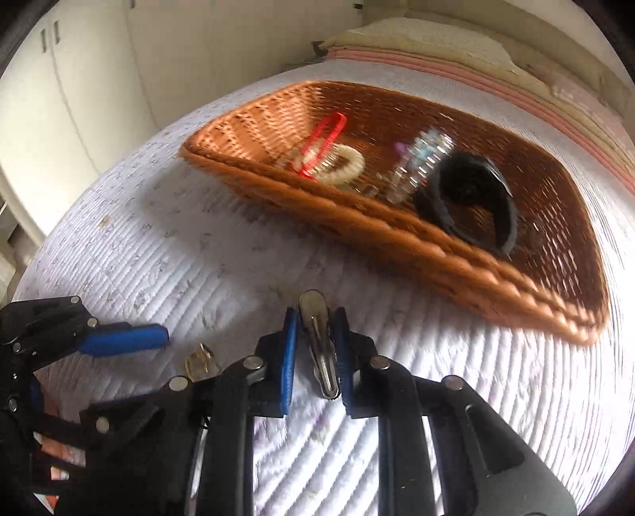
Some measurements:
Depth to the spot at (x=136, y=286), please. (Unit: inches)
about 5.8 in
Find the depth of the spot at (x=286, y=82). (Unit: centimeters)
about 46.6 cm
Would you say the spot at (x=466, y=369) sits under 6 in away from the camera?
yep
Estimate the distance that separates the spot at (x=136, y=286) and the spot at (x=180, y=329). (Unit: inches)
about 2.4 in
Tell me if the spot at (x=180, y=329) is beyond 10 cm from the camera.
yep
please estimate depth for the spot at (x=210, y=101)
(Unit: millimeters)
about 1024 mm
